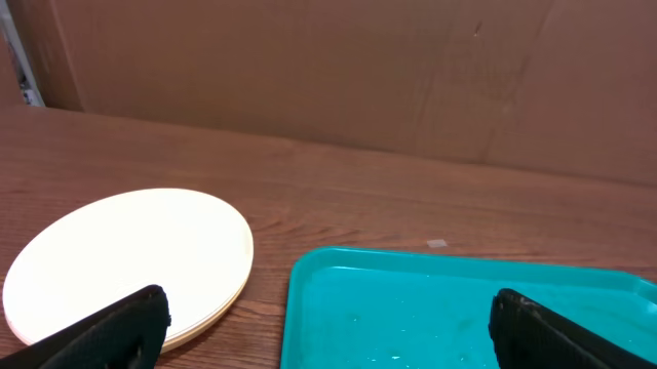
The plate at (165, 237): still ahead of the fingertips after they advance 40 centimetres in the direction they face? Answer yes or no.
No

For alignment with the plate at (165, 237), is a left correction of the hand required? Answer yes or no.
Yes

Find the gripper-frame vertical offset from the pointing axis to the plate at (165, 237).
12.9 centimetres down

